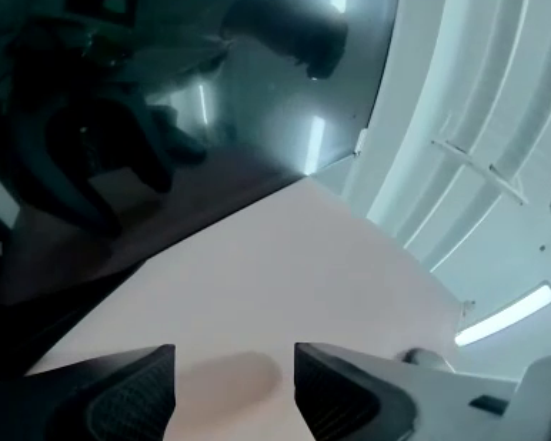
Input: Next, the distance between pixel (307,132) and pixel (350,166). In centimeters, please. Number only.
Output: 80.0
Input: Next, the distance between pixel (368,358) and pixel (193,358). In centimeters, please. Number only.
Output: 7.7
Input: Next, the distance between pixel (323,132) and pixel (398,84). In centimeters, please. Number only.
Output: 86.8
Input: Is pixel (376,144) nearer to the camera than pixel (323,132), or the other way round?
Output: pixel (323,132)
Input: How far is pixel (193,358) from me, looking through this camera? In centimeters, please. Number only.
Output: 8.5
Input: Need depth of pixel (350,166) from the camera. In centimeters, please. Number only.
Output: 86.0
